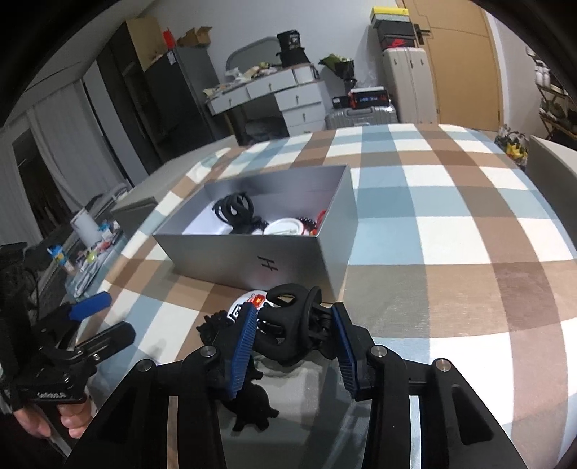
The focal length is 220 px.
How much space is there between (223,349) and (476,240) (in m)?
0.210

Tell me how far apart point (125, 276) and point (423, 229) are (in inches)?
16.60

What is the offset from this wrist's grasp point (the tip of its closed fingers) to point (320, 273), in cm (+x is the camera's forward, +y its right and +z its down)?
(0.8, 1.5, -2.2)

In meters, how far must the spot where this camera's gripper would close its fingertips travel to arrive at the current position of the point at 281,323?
0.017

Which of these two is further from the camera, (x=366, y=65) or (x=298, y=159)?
(x=366, y=65)

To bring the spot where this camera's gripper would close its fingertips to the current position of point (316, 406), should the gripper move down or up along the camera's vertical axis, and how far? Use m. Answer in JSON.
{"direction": "down", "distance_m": 0.056}

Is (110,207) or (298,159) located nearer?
(298,159)

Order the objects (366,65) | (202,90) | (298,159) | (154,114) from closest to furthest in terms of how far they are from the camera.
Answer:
(298,159), (366,65), (202,90), (154,114)

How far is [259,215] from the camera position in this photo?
25.6cm

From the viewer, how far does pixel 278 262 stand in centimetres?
14.5

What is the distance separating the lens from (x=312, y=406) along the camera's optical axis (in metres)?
0.108

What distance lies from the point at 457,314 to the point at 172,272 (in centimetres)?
29.9

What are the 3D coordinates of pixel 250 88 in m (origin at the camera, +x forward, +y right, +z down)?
(1.367, -0.337, -1.256)

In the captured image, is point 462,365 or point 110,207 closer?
point 462,365

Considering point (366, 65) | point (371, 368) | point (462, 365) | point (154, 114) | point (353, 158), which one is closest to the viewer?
point (371, 368)

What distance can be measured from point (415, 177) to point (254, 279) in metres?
0.235

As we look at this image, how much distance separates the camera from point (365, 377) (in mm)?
66

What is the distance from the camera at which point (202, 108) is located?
1572mm

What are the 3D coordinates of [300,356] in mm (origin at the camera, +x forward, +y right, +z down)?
(115, 4, 60)

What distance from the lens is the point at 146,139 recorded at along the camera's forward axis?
1.981m

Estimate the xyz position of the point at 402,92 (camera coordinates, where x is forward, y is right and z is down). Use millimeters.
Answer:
(1080, 727, -1064)

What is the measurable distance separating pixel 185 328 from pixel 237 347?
132mm

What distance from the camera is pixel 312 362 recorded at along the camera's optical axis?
0.131 metres

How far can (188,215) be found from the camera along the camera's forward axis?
24.0 cm

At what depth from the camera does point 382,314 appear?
0.140 meters

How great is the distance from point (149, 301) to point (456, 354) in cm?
30.4

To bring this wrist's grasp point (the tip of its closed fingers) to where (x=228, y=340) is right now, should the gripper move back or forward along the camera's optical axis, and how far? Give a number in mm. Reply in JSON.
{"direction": "back", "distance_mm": 45}
